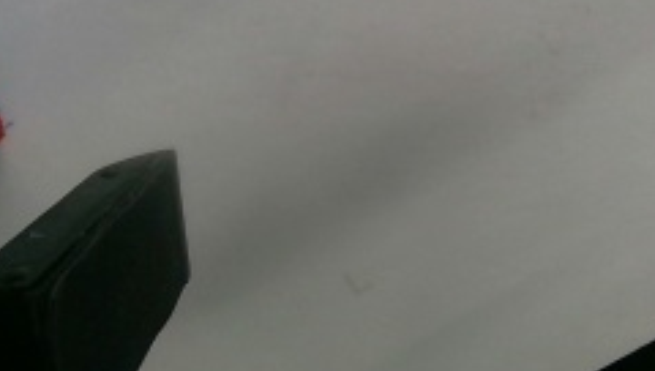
The camera sees point 214,227 at a depth of 6.5 inches.
Point 53,353 has a depth from the camera of 2.6 inches.
The z-distance from the camera to point 102,58 is 6.0 inches.
From the lens, point 25,69 is about 6.1 inches away.
The scene depth at point 503,298 is 6.6 inches.
The range from the camera to point 585,309 is 6.6 inches.
Point 1,6 appears at a camera distance of 5.9 inches.
The vector from point 503,298 to point 53,353 has a length of 5.1 inches.
